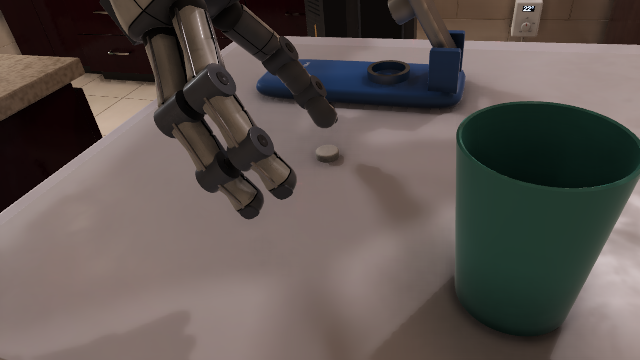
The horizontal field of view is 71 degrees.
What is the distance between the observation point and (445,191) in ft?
0.986

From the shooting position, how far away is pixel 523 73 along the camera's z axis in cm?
44.0

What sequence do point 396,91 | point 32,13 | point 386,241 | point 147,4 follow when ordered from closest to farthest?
point 147,4
point 386,241
point 396,91
point 32,13

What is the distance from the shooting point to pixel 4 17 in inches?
113.74

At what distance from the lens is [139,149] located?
382 mm

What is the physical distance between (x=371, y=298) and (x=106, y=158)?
0.851 ft

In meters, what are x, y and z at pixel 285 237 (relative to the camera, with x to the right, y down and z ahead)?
(-0.021, 0.035, 0.277)

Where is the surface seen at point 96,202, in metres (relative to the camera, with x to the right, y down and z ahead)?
(-0.160, 0.016, 0.324)

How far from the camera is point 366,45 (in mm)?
544

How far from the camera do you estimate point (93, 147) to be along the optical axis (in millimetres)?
394

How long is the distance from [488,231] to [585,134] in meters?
0.066

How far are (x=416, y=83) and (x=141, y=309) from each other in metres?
0.295

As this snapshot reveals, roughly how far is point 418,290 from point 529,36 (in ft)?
5.659

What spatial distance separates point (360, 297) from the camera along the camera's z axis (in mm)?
235

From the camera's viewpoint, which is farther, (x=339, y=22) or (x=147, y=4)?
(x=339, y=22)

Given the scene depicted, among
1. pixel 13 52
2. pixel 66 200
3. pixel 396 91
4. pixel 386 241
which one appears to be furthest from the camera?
pixel 13 52

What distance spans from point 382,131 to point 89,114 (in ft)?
1.877

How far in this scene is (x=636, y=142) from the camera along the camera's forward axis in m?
0.172

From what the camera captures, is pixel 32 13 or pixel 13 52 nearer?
pixel 32 13

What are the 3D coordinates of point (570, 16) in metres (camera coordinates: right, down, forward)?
(0.928, -0.606, 1.677)

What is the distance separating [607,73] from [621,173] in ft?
0.988

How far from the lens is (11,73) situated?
0.669m

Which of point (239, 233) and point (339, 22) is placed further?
point (339, 22)
